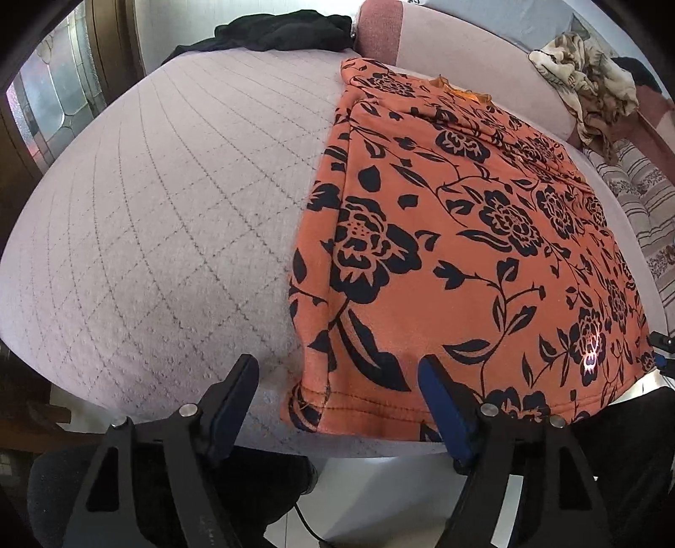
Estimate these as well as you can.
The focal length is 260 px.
Prompt: how far away is the spot at pixel (208, 198) from the camera in this shot
Response: about 0.156 meters

Prompt: how far away is the spot at pixel (145, 183) from the camera in this shot
Response: about 0.159 meters

Prompt: how far away is the spot at pixel (498, 249) from the camera in this shot
Response: about 0.164 meters

Prompt: how far away is the spot at pixel (326, 208) from the camera in this shot
Response: about 0.153 meters

